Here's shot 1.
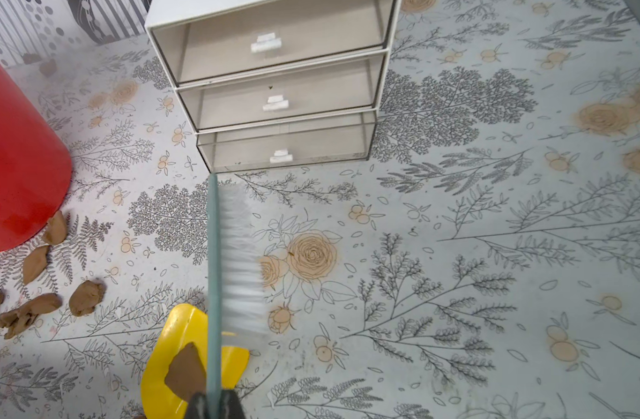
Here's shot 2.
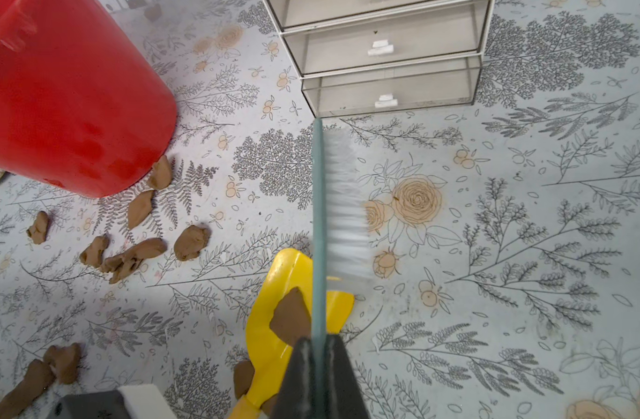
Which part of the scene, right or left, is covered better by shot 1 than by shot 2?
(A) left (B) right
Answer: (B)
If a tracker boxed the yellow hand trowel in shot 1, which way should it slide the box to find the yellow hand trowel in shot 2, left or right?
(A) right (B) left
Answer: (A)
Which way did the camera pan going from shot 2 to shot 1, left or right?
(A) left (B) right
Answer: (B)
